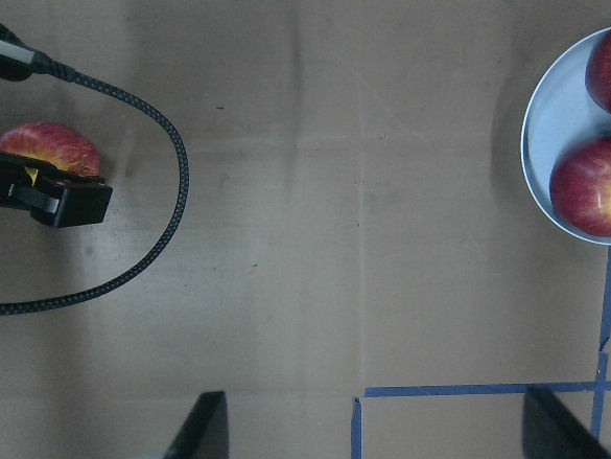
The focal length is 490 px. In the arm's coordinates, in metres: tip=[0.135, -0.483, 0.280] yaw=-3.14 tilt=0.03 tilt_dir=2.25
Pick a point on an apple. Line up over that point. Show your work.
Apple: at (607, 183)
Where the gripper would land: (346, 251)
Error right in the image ≈ 0.195 m
Error up in the image ≈ 0.060 m
Image right, in the arm's axes = (cos(yaw), sin(yaw)) = (cos(-3.14), sin(-3.14)) = (-1.000, -0.002)
Image up, in the arm's axes = (-sin(yaw), cos(yaw)) = (0.002, -1.000)
Move = error right × image right + error up × image up = 0.195 × (-1.000, -0.002) + 0.060 × (0.002, -1.000) = (-0.195, -0.060) m
Goal = tip + move = (0.135, -0.483) + (-0.195, -0.060) = (-0.060, -0.543) m
Length of the move = √((-0.195)² + (-0.060)²) = 0.204 m
Lined up before the move (within 0.02 m)? 0.204 ≥ 0.02, so no
